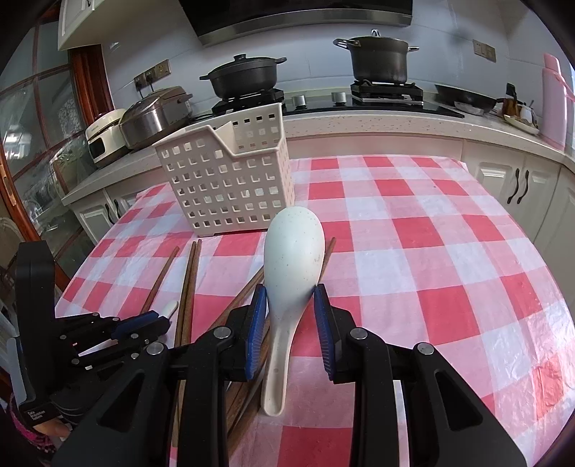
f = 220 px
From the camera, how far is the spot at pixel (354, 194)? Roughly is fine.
about 32 centimeters
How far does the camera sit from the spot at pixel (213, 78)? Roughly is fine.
about 55 centimeters
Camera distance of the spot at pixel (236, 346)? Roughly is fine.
about 7 centimeters
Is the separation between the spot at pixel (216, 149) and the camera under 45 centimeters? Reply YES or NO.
YES
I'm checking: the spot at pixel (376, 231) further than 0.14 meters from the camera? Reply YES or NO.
YES
